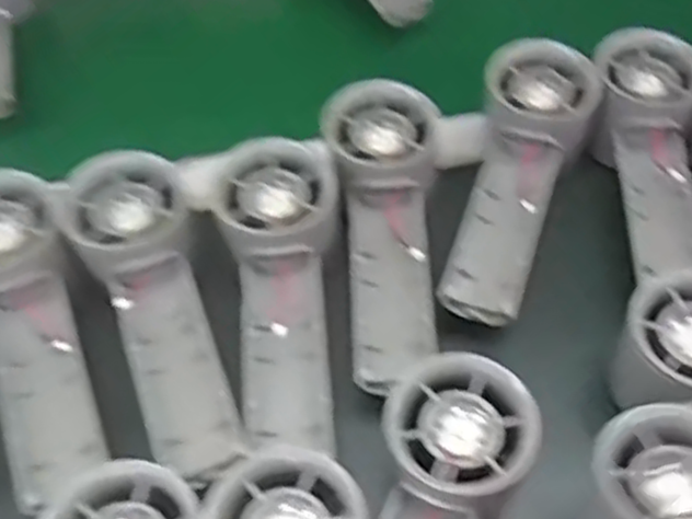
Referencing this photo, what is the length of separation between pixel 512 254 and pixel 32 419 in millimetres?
228

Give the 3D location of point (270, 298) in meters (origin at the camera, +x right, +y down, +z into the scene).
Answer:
(-0.034, 0.018, 0.375)

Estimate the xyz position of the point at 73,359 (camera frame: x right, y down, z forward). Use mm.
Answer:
(-119, 44, 362)

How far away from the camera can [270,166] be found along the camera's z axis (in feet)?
1.31

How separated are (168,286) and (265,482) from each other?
0.12m

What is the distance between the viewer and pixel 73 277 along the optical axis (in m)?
0.39

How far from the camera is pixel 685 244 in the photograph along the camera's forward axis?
14.95 inches

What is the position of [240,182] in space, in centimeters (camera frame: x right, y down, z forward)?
(-5.1, -3.7, 39.4)

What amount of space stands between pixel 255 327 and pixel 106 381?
7.5cm

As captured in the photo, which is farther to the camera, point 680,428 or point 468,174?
point 468,174

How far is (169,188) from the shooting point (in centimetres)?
39.1

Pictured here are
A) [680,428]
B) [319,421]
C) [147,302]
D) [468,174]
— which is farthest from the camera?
[468,174]

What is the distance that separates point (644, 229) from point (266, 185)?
0.614 ft

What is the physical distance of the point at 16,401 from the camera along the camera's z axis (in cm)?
35.4

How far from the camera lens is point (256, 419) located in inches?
13.58

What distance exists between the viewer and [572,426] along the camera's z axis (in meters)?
0.37

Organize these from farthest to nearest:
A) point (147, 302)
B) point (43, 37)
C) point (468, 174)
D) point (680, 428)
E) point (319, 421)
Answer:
point (43, 37)
point (468, 174)
point (147, 302)
point (319, 421)
point (680, 428)

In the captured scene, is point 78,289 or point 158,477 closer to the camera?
point 158,477

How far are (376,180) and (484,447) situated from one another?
0.482ft

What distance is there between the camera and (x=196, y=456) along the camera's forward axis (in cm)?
33.8

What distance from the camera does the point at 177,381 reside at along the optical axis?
353 mm

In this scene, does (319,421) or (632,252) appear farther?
(632,252)

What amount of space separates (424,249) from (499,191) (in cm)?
5.8
